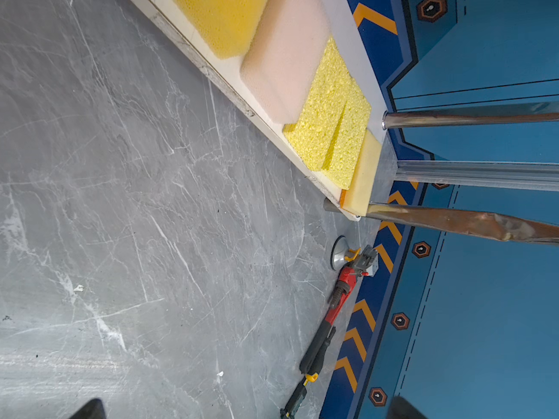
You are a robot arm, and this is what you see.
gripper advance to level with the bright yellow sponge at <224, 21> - 20.1 cm
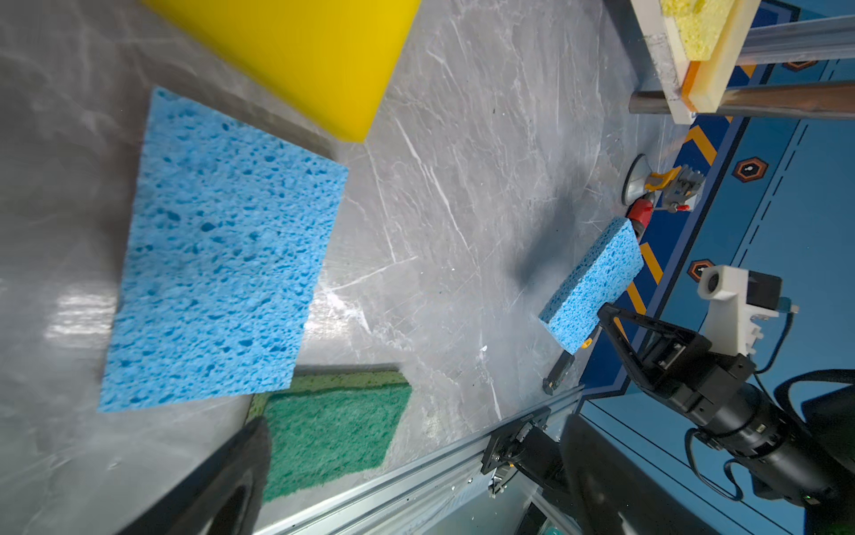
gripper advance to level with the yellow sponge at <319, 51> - 8.0 cm
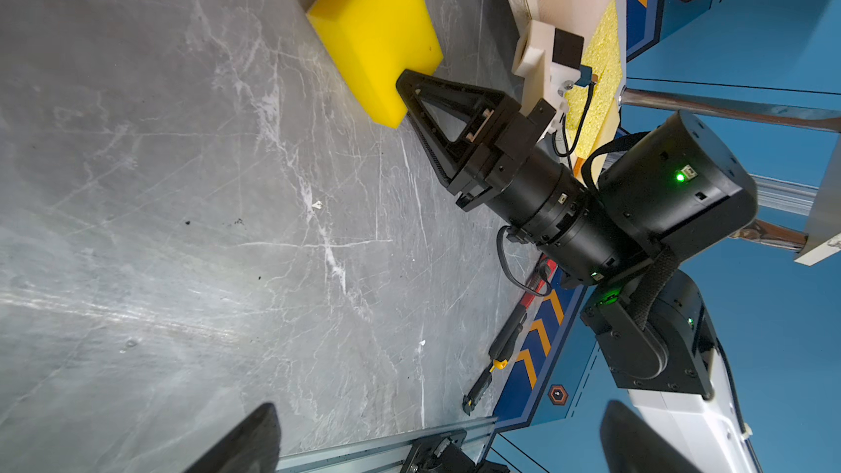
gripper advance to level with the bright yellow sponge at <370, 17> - 16.9 cm
